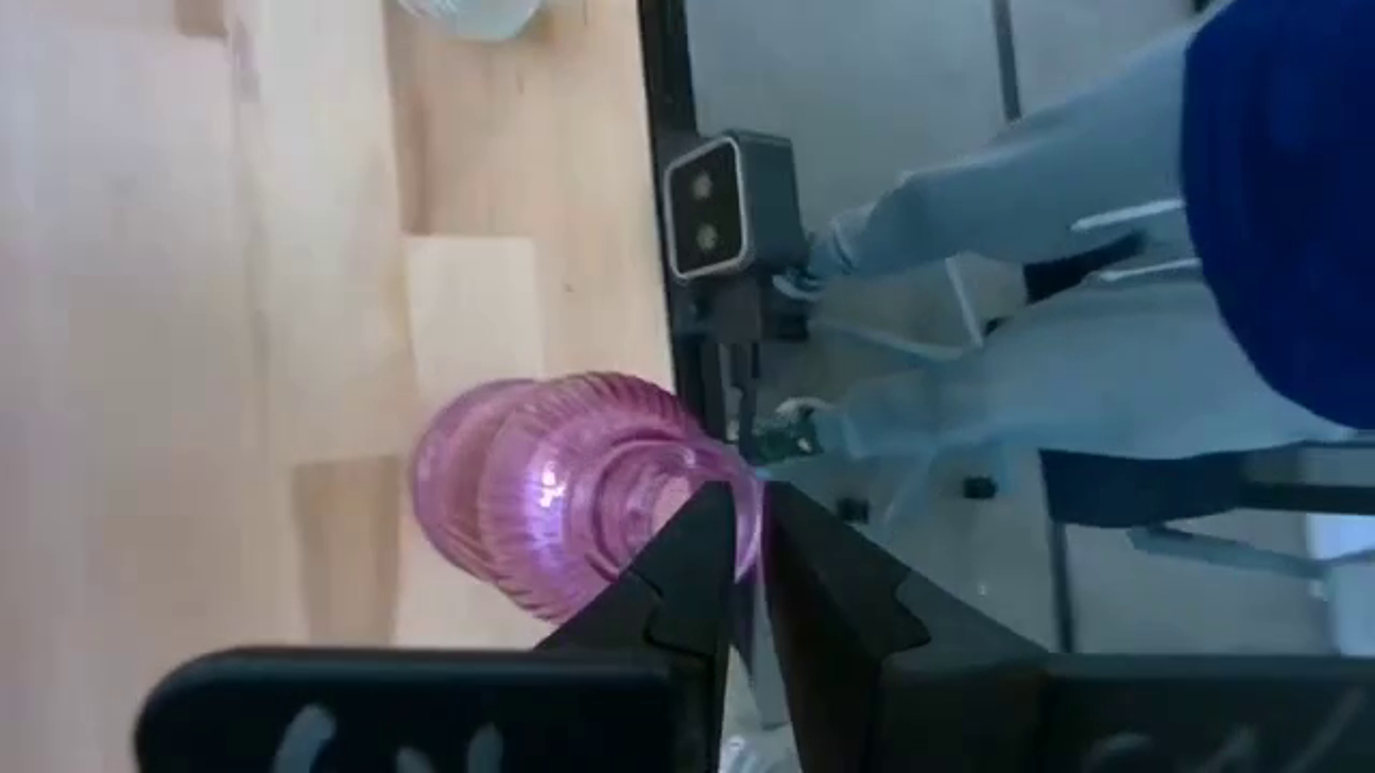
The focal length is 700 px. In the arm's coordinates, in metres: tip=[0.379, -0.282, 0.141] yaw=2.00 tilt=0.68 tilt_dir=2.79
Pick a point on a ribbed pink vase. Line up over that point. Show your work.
Ribbed pink vase: at (566, 462)
Where the gripper would land: (658, 505)
Error right in the picture ≈ -0.012 m
Error up in the picture ≈ 0.009 m
Picture right, in the arm's axes = (cos(yaw), sin(yaw)) = (cos(2.00), sin(2.00)) = (-0.416, 0.909)
Picture up, in the arm's axes = (-sin(yaw), cos(yaw)) = (-0.909, -0.416)
Move = error right * picture right + error up * picture up = -0.012 * (-0.416, 0.909) + 0.009 * (-0.909, -0.416) = (-0.003, -0.015) m
Goal = tip + move = (0.379, -0.282) + (-0.003, -0.015) = (0.376, -0.297) m
Length of the move = sqrt((-0.003)^2 + (-0.015)^2) = 0.015 m
Lined up already (within 0.02 m)? 0.015 < 0.02, so yes
